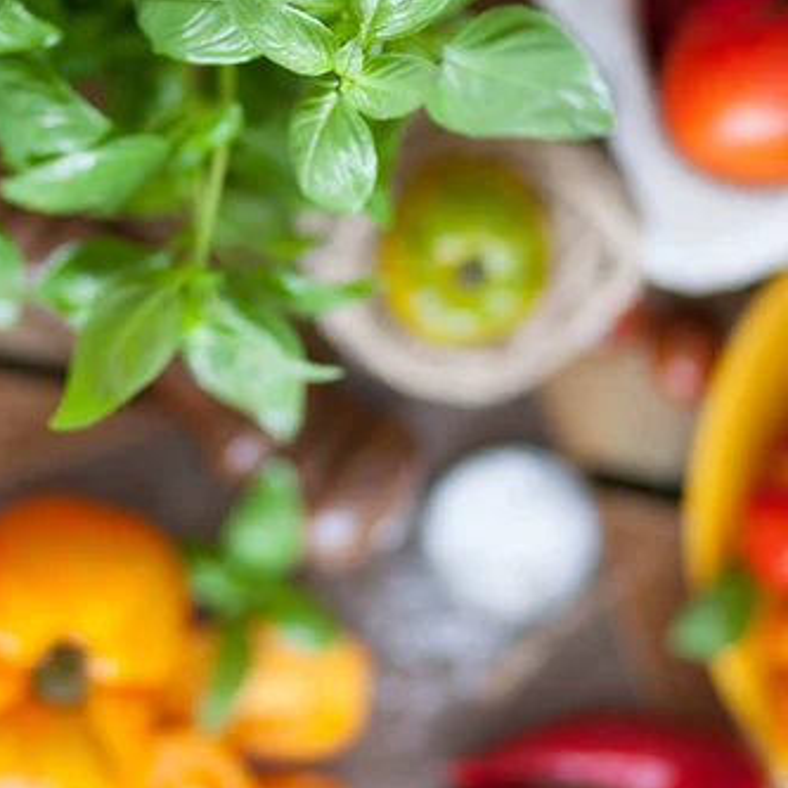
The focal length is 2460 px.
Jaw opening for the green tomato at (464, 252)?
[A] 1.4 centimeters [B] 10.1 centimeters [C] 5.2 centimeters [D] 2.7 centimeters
C
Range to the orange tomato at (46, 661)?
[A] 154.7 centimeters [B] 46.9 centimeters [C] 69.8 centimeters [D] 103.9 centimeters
C
